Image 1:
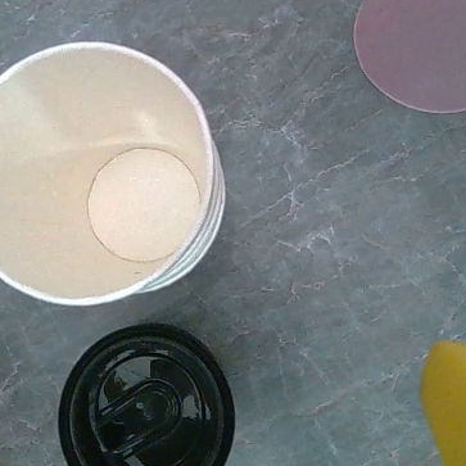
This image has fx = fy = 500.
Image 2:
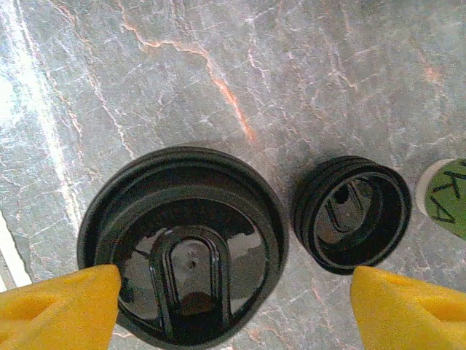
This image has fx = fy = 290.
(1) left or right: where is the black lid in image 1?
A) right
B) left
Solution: B
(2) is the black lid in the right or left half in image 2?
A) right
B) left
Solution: A
